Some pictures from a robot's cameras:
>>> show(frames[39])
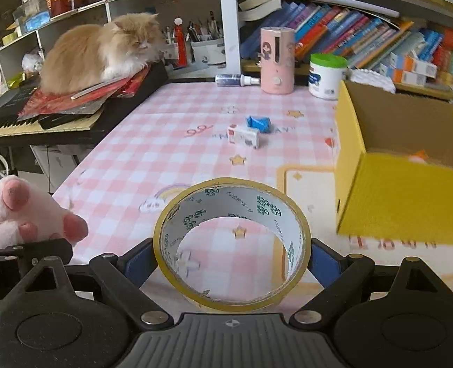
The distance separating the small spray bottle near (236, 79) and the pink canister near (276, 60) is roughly 133 mm.
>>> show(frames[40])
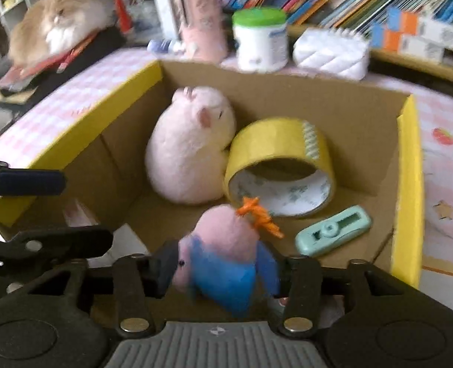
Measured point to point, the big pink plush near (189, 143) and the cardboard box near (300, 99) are 98 mm apart.
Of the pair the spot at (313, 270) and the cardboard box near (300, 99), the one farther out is the cardboard box near (300, 99).
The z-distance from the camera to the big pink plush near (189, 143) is 224 mm.
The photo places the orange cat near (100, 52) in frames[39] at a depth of 570 mm.
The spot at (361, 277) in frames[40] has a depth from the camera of 76 mm.
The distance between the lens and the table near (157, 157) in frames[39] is 426 mm.
